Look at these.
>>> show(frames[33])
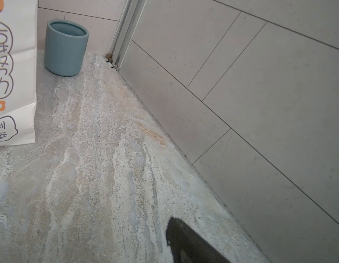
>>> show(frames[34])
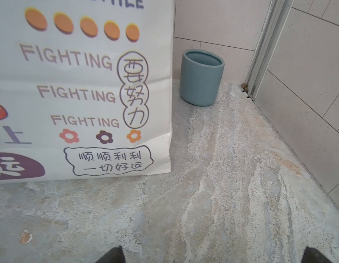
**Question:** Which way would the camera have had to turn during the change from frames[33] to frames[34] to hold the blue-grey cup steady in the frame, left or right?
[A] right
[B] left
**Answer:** A

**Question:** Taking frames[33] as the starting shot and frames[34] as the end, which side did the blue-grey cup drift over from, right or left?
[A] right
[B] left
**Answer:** B

